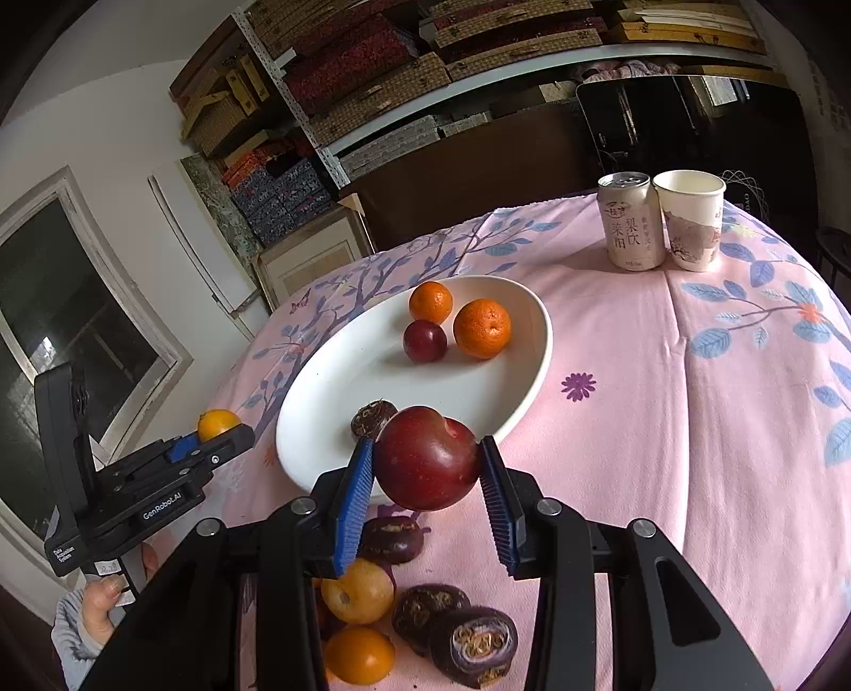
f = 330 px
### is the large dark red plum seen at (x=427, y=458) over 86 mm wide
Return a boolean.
False

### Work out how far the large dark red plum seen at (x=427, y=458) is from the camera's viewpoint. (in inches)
Close to 4.2 in.

